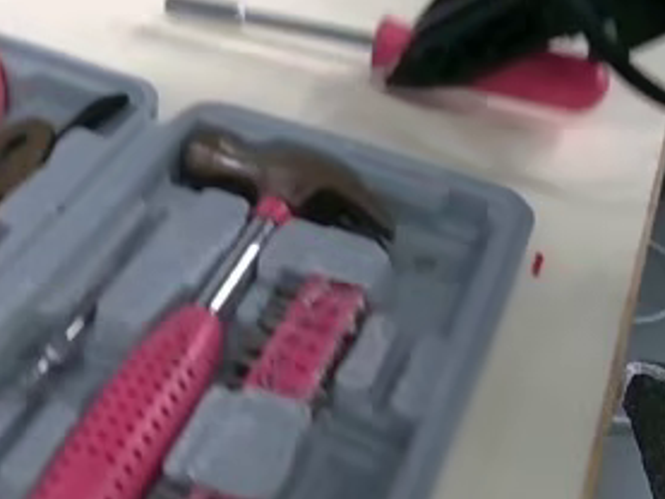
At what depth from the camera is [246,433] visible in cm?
22.4

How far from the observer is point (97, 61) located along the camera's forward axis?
0.366m

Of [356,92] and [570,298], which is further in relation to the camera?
[356,92]

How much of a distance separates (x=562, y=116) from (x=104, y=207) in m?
0.191

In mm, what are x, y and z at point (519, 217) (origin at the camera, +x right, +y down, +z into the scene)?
(56, -10, 299)

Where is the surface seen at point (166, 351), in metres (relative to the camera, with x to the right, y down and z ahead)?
(-0.042, 0.026, 0.238)

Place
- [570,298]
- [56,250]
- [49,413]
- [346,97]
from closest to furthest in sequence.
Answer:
[49,413] → [56,250] → [570,298] → [346,97]

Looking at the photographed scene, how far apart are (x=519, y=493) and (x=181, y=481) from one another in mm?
87

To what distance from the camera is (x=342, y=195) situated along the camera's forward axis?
298 mm

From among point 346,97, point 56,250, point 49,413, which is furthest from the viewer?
point 346,97

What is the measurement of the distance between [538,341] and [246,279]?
89 mm

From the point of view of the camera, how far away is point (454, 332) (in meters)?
0.267

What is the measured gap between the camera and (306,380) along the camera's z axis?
24.0 centimetres

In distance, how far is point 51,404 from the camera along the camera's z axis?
0.745 ft

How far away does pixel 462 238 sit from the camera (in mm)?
301

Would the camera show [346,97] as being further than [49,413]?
Yes

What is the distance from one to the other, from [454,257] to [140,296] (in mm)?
97

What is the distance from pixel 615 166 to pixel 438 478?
177mm

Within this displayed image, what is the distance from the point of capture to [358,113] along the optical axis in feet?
1.188

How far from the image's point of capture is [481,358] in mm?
261

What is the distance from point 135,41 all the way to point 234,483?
224 mm

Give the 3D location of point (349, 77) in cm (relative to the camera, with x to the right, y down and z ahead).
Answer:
(0.6, -6.7, 38.1)
